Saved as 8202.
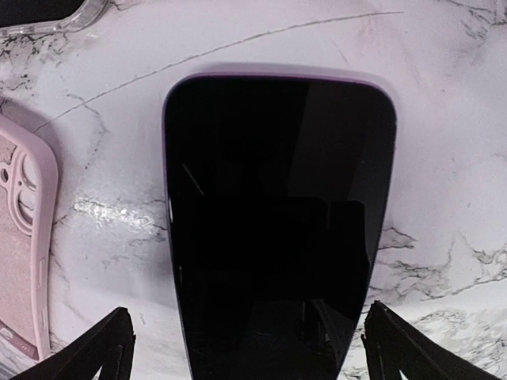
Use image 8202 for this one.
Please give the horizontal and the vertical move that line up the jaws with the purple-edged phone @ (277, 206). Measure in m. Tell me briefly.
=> 0.009 m to the right and 0.045 m up.
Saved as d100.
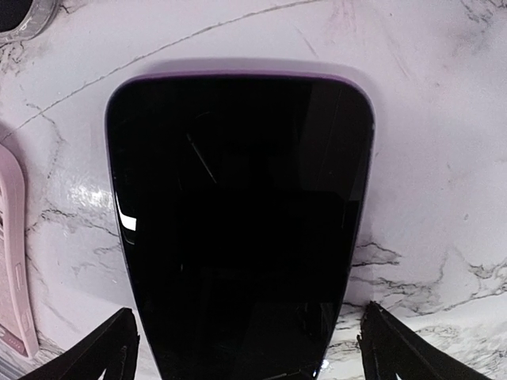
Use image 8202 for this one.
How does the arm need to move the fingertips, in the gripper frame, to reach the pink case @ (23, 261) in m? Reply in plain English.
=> Should be 0.110 m to the left, 0.012 m up and 0.013 m forward.
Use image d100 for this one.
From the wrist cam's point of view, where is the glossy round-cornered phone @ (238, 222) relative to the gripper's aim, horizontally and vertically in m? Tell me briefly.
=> Slide 0.004 m to the left and 0.045 m up.
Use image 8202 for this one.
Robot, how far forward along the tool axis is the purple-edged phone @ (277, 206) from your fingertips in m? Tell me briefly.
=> 0.013 m forward.
